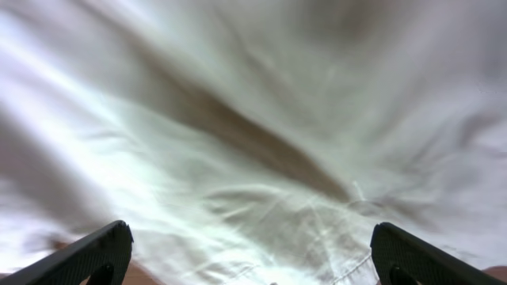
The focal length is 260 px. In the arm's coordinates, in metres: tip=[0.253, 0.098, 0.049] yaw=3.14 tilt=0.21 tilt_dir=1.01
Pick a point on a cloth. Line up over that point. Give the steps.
Cloth: at (256, 126)
Where the gripper would land: (263, 148)
Gap right in the picture ≈ -0.004 m
Gap up in the picture ≈ 0.013 m
Picture right, in the arm's axes = (cos(yaw), sin(yaw)) = (cos(3.14), sin(3.14)) = (-1.000, 0.002)
Picture up, in the arm's axes = (-sin(yaw), cos(yaw)) = (-0.002, -1.000)
Move = gap right · picture right + gap up · picture up = -0.004 · (-1.000, 0.002) + 0.013 · (-0.002, -1.000) = (0.004, -0.013) m
Goal = tip + move = (0.253, 0.098) + (0.004, -0.013) = (0.257, 0.085) m
Length of the move = √(0.004² + (-0.013)²) = 0.014 m
Lined up to begin with (within 0.02 m)? 0.014 < 0.02, so yes
